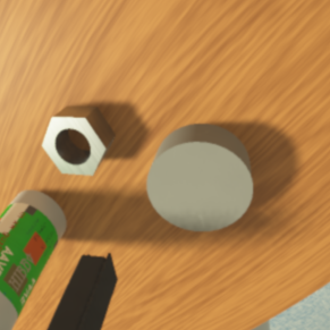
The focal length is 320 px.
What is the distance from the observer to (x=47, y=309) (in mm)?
273

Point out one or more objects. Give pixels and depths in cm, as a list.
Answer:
- nut [68, 150]: 17.1 cm
- cylinder [201, 178]: 14.9 cm

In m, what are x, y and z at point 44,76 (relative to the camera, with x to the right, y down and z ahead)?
(-0.066, -0.048, 0.161)

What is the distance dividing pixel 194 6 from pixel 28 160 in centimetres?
13.2

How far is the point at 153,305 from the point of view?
24.0 centimetres

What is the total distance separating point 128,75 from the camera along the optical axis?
0.503ft

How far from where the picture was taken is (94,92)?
0.161 meters

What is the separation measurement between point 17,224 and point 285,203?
6.18 inches

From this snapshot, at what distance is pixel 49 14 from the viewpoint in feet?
0.471

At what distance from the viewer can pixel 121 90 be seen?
0.518ft

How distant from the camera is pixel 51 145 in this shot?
6.32 inches

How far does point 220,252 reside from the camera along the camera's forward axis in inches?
7.87

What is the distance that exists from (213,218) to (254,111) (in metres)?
0.058

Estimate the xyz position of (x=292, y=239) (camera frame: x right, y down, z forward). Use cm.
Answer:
(8.0, 4.8, 18.6)
